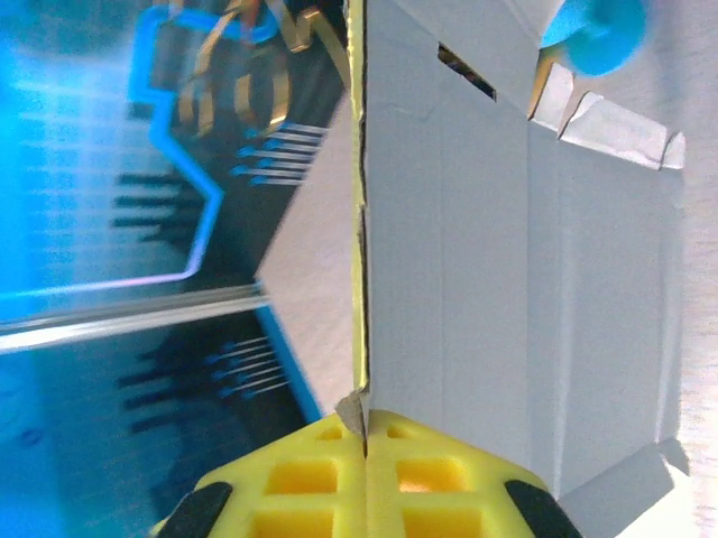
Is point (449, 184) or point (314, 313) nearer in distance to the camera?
point (449, 184)

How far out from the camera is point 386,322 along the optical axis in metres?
0.109

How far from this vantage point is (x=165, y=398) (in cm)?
77.0

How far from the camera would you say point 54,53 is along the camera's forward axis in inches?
17.57

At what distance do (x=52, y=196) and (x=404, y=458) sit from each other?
2.179 ft

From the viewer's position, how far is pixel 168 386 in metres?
0.786

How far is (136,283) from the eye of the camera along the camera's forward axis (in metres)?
0.786

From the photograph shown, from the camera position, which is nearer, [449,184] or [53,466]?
[449,184]

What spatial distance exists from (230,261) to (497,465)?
2.781ft

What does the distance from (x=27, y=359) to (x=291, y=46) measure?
2.120ft

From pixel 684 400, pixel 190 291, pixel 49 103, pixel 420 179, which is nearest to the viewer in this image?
pixel 420 179

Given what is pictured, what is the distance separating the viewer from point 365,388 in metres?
0.092

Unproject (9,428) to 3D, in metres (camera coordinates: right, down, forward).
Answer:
(-0.519, 0.230, 0.643)

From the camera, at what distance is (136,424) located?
72.3 centimetres

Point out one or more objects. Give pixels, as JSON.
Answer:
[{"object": "paper box", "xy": [505, 258]}]

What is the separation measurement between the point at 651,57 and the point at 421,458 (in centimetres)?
43.1

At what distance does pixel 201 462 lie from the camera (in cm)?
73.0

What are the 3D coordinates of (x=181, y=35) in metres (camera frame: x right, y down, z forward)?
(-0.202, -0.269, 0.490)
